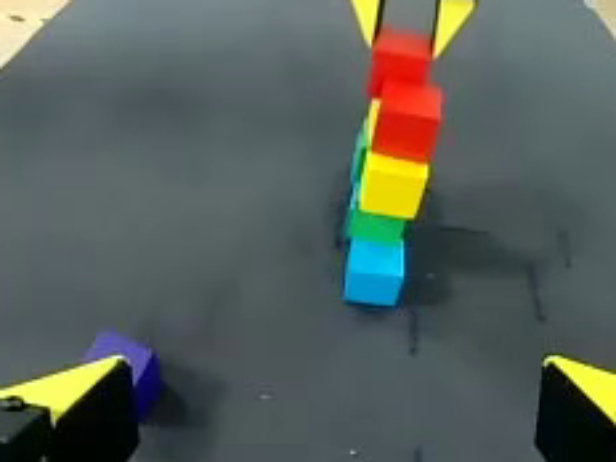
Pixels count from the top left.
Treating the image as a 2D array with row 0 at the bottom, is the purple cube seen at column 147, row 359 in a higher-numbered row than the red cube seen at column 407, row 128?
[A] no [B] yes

A

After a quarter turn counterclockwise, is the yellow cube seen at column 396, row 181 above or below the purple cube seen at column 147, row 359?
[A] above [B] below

A

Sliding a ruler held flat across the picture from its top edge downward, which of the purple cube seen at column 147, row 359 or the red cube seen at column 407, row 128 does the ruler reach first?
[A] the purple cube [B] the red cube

B

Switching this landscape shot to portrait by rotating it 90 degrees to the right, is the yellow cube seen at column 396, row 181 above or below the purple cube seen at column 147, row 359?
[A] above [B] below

B

